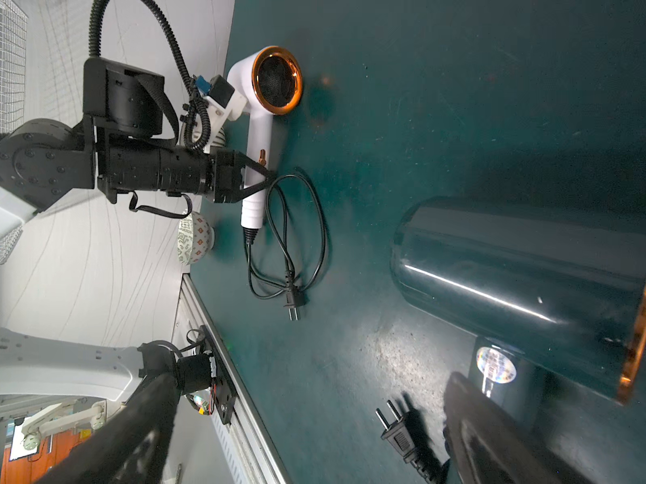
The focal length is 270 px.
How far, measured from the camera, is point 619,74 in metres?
0.163

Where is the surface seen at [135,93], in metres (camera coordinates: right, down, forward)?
(-0.182, -0.135, 0.250)

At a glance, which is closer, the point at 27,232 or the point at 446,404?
the point at 446,404

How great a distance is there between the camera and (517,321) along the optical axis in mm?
134

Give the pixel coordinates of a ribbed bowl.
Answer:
(219,138)

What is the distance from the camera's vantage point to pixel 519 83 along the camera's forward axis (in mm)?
198

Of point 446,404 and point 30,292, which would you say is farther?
point 30,292

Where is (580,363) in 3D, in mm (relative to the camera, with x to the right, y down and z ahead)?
(105, 46, 119)

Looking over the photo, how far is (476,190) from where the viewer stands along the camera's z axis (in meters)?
0.215

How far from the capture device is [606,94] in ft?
0.547

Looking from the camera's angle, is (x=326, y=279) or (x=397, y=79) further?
(x=326, y=279)

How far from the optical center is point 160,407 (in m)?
0.084

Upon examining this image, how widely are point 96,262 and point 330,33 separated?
69.7 cm

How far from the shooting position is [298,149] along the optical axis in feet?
1.284

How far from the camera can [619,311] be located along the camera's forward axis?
109mm

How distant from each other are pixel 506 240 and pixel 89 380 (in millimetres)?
524

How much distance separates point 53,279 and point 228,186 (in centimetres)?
58.5

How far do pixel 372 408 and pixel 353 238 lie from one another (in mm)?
159
